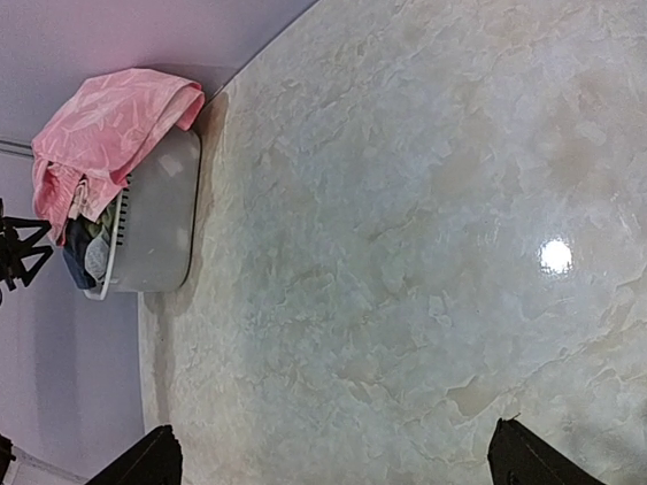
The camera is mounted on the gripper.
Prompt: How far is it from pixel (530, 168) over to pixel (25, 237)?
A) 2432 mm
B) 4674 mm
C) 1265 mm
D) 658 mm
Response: D)

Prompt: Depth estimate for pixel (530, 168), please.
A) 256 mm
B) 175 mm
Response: A)

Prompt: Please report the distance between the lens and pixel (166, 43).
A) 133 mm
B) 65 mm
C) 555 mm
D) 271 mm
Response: C)

